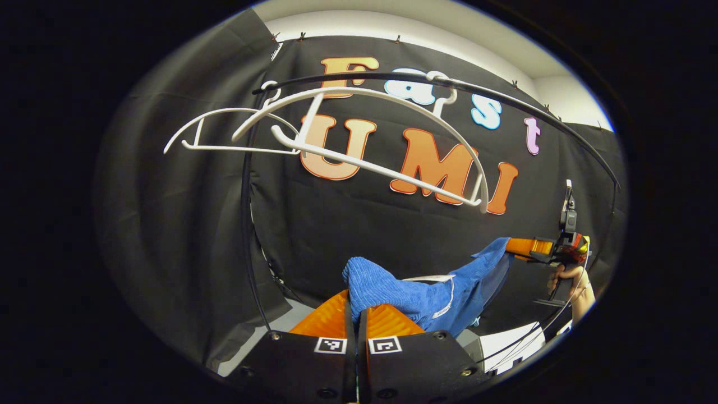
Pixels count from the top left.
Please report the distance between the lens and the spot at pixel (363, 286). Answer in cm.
The camera is 12.2 centimetres from the spot at pixel (363, 286).
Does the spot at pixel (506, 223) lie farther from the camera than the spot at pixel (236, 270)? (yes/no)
No.
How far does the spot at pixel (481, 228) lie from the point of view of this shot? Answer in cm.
The depth is 68.9 centimetres.
